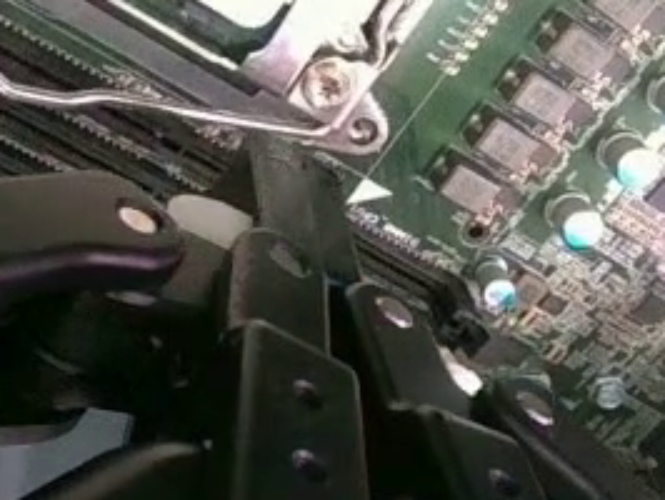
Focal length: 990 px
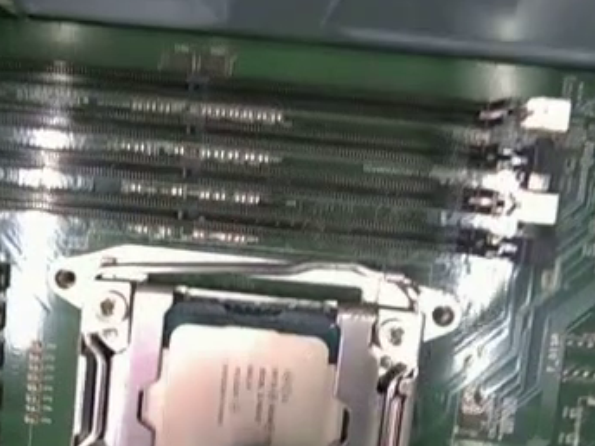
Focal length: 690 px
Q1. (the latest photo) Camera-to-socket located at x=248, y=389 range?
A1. It's about 16.8cm away.

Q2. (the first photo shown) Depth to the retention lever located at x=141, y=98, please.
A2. Roughly 17.9cm from the viewpoint.

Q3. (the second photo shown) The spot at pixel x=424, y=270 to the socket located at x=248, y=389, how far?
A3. 5.3cm or so.

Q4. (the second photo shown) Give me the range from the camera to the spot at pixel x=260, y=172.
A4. I'd estimate 17.0cm.

